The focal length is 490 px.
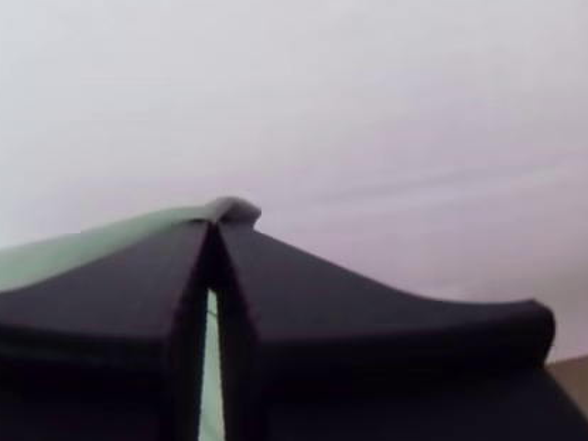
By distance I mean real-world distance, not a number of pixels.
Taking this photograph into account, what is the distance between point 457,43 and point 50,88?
0.403m

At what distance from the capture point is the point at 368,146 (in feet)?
1.461

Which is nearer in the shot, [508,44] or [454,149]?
[508,44]

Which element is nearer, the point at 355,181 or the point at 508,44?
the point at 508,44

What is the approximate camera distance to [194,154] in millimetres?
476

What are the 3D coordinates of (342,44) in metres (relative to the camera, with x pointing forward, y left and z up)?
(0.386, -0.043, 0.144)

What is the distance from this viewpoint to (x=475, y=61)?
0.381 metres

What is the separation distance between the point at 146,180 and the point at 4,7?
241mm

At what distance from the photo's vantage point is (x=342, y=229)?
0.512m

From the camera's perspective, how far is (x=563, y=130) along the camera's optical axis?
411mm

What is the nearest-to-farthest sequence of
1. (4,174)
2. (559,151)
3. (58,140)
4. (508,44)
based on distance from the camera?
(508,44)
(559,151)
(58,140)
(4,174)

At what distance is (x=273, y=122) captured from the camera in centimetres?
44.2

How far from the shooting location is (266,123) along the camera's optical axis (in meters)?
0.443

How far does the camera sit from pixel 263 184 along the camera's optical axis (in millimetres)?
487

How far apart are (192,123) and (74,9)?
0.529 feet

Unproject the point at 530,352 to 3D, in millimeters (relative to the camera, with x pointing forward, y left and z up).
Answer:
(46, -25, -15)

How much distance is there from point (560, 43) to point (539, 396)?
411mm

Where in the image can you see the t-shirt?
(4, 265)
